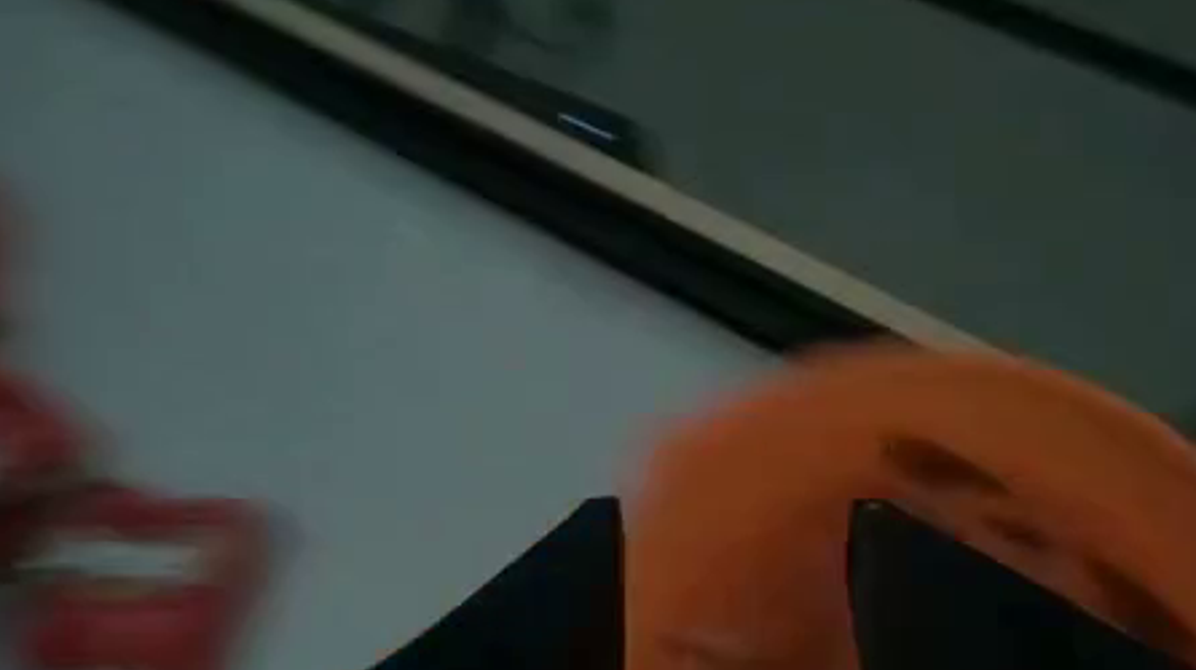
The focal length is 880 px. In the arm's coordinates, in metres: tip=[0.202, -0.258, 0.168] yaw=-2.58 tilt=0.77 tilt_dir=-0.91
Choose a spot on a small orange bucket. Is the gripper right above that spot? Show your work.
Small orange bucket: pixel (1004, 448)
Going straight down, the gripper lands at: (750, 639)
Gap right in the image ~ 0.061 m
Gap up in the image ~ 0.041 m
Image right, in the arm's axes = (cos(yaw), sin(yaw)) = (cos(-2.58), sin(-2.58)) = (-0.846, -0.533)
Image up, in the arm's axes = (-sin(yaw), cos(yaw)) = (0.533, -0.846)
Move = gap right * image right + gap up * image up = 0.061 * (-0.846, -0.533) + 0.041 * (0.533, -0.846) = (-0.030, -0.067) m
Target = tip + move = (0.202, -0.258) + (-0.030, -0.067) = (0.172, -0.325) m
Length of the move = sqrt((-0.030)**2 + (-0.067)**2) = 0.073 m
Lined up (within 0.02 m)? 0.073 >= 0.02, so no
